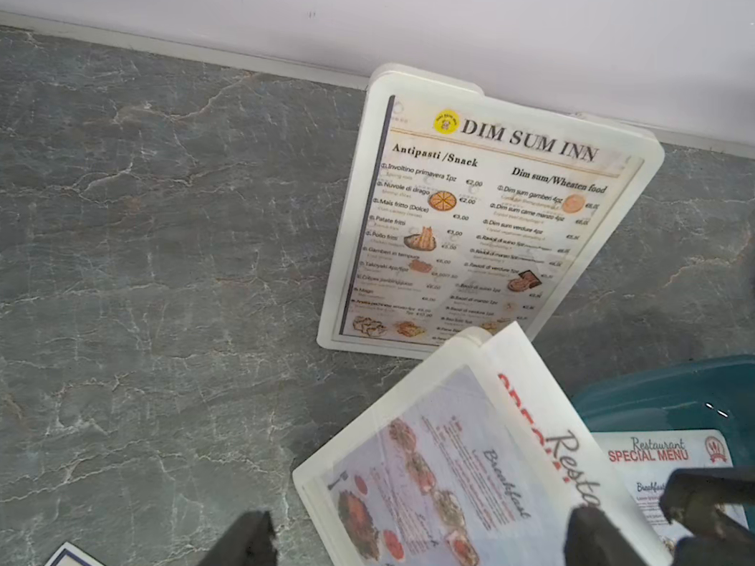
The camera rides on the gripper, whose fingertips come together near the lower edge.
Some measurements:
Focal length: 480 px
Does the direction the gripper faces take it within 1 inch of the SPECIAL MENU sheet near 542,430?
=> No.
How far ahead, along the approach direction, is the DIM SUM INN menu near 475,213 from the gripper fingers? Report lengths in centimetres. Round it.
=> 21 centimetres.
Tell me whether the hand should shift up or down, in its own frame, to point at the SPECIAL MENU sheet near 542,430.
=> Down.
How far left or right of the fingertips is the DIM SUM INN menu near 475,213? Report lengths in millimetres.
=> Right: 40 millimetres.
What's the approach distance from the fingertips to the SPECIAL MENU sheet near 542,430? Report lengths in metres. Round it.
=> 0.07 metres.
